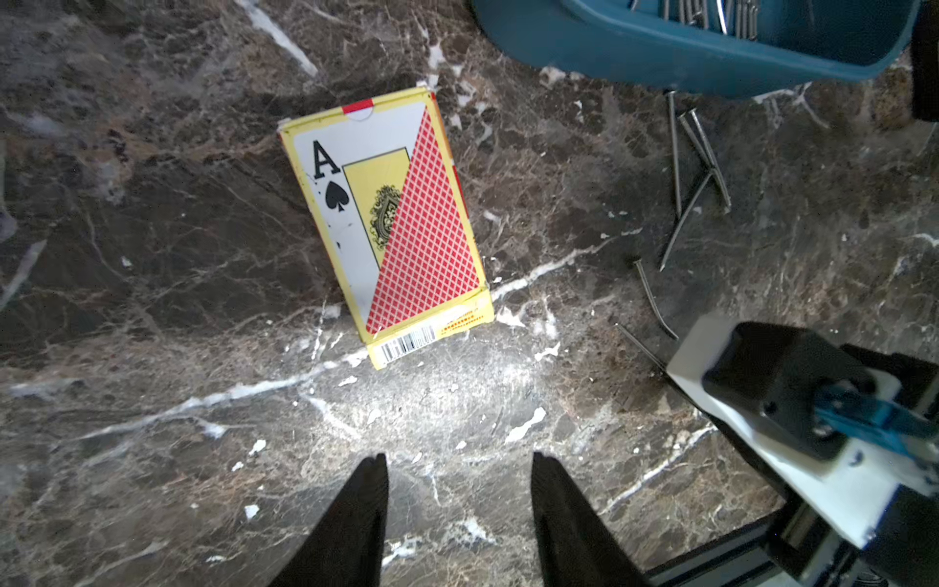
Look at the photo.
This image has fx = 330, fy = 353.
For the jaws to point directly at the playing-card box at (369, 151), the camera frame direction is up.
Measured against the claw, the playing-card box lies left.
Measured along the approach axis, the fingertips are short of the playing-card box by 8.7 cm.
